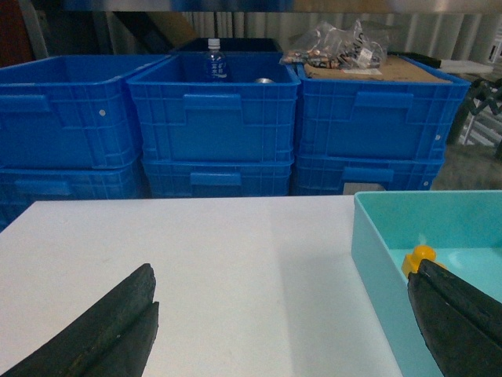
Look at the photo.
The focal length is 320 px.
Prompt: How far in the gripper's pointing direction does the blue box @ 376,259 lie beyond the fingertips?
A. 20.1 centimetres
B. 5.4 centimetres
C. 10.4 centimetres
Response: A

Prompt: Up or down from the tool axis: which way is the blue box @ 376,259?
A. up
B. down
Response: B

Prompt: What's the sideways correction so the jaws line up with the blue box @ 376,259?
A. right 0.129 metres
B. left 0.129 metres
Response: A

